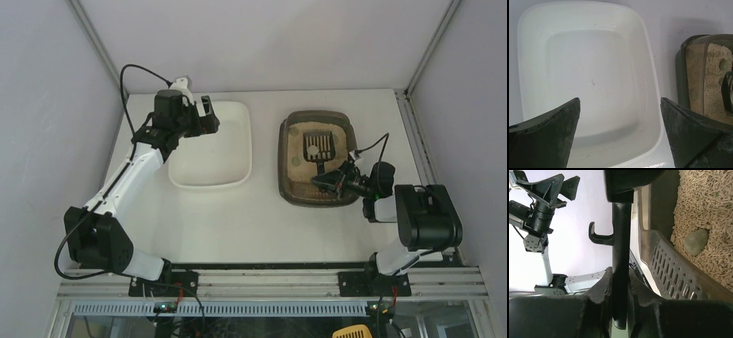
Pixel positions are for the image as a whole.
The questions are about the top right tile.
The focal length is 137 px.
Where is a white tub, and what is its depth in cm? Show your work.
Pixel: (650, 70)
Opposite edges: (520, 92), (656, 77)
Span in pixels = sqrt((656 - 520)**2 + (92 - 77)**2) = 137 px
True span ~ 31.1 cm
Depth = focal length * true span / span in pixels = 137 * 31.1 / 137 = 31.1 cm
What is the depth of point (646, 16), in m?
0.43
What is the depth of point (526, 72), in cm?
29.7
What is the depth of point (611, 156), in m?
0.31
